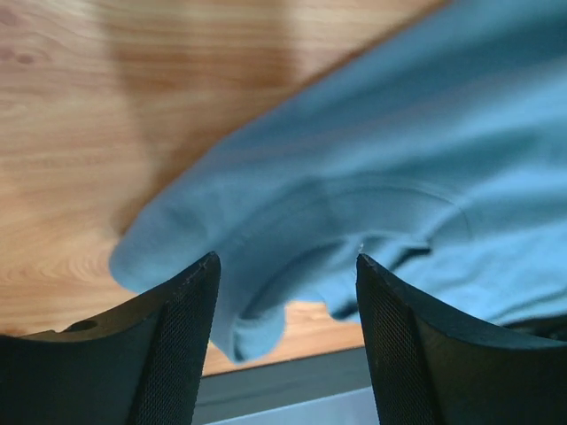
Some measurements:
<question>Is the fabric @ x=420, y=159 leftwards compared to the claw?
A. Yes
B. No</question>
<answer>B</answer>
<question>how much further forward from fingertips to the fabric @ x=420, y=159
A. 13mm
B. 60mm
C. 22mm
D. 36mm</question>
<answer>D</answer>
